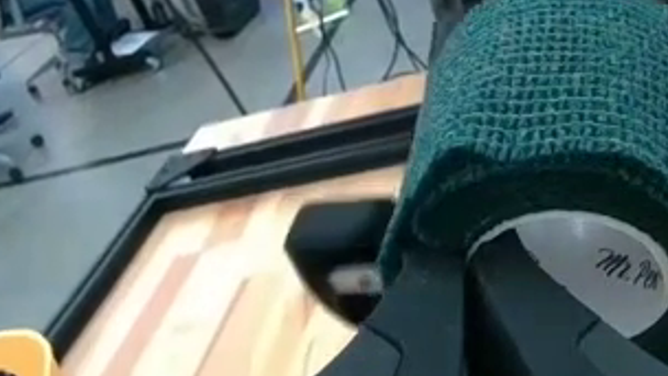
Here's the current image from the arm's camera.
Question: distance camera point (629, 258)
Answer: 10.2 centimeters from the camera.

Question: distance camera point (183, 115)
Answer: 378.1 centimeters from the camera.

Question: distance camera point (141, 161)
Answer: 347.3 centimeters from the camera.

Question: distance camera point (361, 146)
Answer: 68.9 centimeters from the camera.

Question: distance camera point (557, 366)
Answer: 6.5 centimeters from the camera.

